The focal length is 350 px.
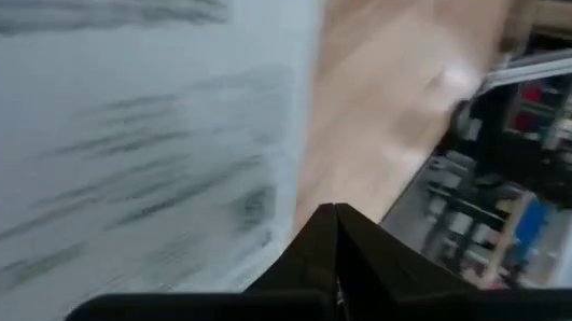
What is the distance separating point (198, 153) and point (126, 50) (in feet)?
0.116

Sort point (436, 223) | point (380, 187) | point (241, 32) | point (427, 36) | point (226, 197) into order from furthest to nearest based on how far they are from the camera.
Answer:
point (436, 223) → point (380, 187) → point (427, 36) → point (226, 197) → point (241, 32)

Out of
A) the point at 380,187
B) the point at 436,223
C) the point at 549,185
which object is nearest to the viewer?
the point at 380,187

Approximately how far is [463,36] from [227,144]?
8.97 inches

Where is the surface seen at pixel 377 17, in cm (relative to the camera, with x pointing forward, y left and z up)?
(14.6, -3.9, 6.1)

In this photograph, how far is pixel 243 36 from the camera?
9.5cm

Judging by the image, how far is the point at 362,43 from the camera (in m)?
0.146

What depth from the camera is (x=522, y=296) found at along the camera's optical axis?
3.4cm

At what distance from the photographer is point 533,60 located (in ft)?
1.227

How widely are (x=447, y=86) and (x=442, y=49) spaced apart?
0.056 m

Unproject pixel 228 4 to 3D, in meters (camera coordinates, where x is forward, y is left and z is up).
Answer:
(0.086, 0.014, 0.039)

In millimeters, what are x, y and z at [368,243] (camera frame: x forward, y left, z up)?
(76, -18, -18)

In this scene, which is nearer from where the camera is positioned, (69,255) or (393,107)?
(69,255)

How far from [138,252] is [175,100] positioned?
1.70 inches

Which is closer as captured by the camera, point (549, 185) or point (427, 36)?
point (427, 36)

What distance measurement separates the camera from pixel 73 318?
37 millimetres

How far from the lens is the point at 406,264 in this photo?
2.62 inches

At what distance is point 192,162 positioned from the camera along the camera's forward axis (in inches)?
3.89

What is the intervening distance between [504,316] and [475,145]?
0.614 m

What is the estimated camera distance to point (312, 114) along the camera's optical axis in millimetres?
137

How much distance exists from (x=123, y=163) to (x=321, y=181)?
0.331ft

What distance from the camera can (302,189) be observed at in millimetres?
155

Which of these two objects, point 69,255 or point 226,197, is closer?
point 69,255
